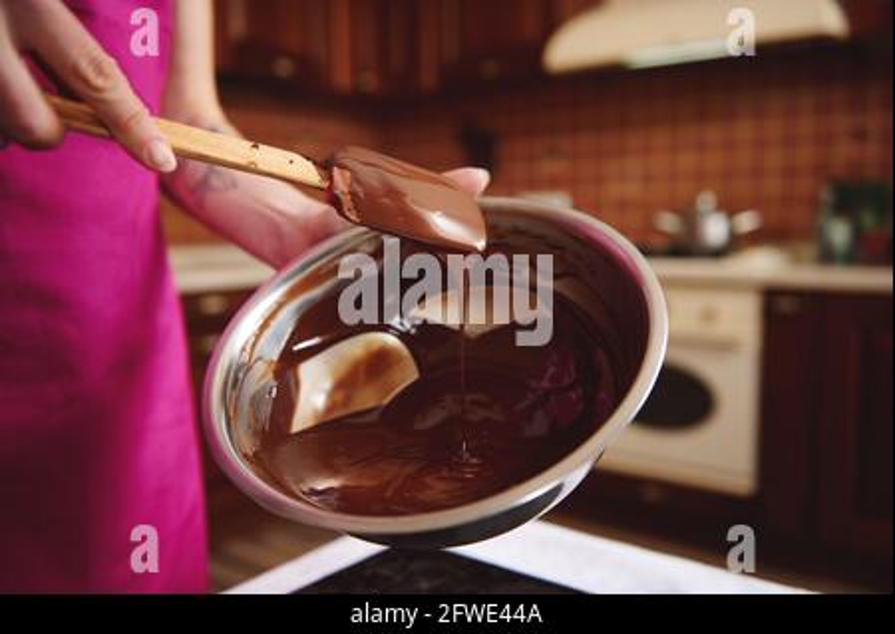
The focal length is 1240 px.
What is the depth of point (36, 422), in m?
0.751
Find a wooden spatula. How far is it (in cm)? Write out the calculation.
Location: (343, 179)
Edges: (48, 96), (482, 223)
Apparent span = √((482 − 48)² + (223 − 96)²) = 452 px
True span ≈ 23.8 cm
Distance = focal length × true span ÷ apparent span = 1240 × 23.8 ÷ 452 = 65.3 cm
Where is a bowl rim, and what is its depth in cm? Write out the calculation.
Location: (448, 515)
Edges: (209, 440), (667, 340)
Apparent span = √((667 − 209)² + (440 − 340)²) = 469 px
True span ≈ 20.8 cm
Distance = focal length × true span ÷ apparent span = 1240 × 20.8 ÷ 469 = 55.0 cm
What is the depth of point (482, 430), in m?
0.676
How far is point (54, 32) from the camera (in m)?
0.538
